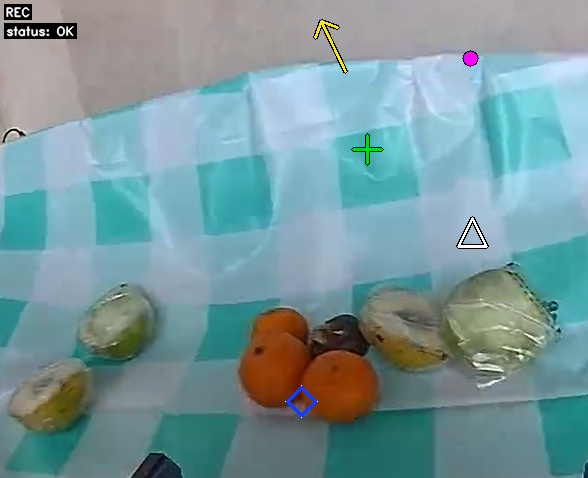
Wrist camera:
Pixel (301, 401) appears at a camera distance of thirty-two centimetres.
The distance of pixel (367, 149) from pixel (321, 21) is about fifty-two centimetres.
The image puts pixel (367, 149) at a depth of forty-one centimetres.
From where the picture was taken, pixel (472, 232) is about thirty-six centimetres away.
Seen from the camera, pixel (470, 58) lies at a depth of thirty-seven centimetres.
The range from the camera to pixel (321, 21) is eighty-five centimetres.
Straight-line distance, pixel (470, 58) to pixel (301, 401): twenty-six centimetres.
